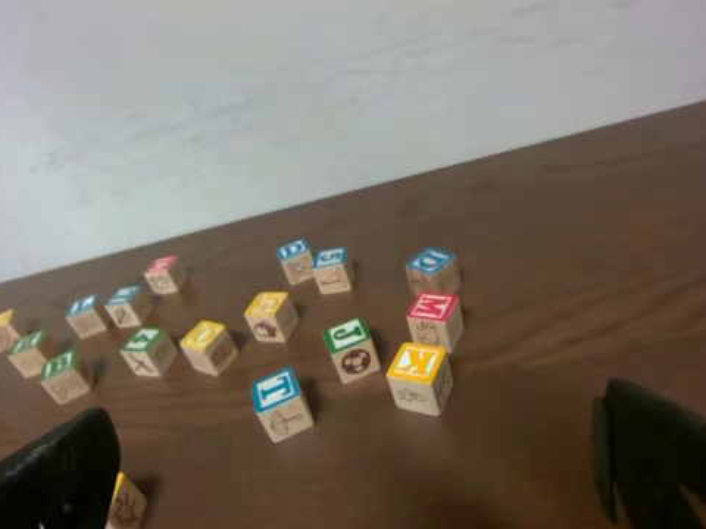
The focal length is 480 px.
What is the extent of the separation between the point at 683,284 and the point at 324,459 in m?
0.272

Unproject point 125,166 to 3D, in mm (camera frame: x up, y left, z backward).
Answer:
(126, 293, -606)

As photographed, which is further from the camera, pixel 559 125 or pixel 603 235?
pixel 559 125

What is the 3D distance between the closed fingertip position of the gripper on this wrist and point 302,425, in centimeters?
23.2

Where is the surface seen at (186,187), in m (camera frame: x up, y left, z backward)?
(0.102, 0.220, -0.621)

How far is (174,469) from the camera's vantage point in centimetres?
31.6

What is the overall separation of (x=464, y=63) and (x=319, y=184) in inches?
8.83

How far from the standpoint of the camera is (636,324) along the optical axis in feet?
1.036

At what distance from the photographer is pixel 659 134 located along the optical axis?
52.8 centimetres

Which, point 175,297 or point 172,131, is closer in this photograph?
point 175,297

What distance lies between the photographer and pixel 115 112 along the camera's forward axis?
22.42 inches

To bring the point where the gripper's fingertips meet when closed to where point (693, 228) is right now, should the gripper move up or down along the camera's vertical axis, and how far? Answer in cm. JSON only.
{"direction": "up", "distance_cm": 6.3}

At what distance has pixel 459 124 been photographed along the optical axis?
581 millimetres

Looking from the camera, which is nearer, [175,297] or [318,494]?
[318,494]

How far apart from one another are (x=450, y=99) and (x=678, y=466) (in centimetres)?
54.6

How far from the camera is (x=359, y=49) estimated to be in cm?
53.6

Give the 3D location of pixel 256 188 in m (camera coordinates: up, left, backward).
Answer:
(0.099, 0.127, -0.623)

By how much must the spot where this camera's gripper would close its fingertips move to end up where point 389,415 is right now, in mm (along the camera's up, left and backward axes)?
(-63, -25, -213)

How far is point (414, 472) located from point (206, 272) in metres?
0.359

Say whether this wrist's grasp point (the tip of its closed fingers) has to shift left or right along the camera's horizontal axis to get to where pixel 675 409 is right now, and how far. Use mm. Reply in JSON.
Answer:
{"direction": "right", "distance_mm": 55}

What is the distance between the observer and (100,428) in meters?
0.090

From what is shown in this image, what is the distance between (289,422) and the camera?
1.011ft

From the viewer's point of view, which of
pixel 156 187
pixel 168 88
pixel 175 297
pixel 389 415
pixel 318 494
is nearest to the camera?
pixel 318 494

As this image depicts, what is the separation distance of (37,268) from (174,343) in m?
0.393

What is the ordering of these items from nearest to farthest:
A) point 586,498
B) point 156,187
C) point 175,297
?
point 586,498 → point 175,297 → point 156,187

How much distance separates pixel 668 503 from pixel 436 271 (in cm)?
29.3

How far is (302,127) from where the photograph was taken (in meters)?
0.581
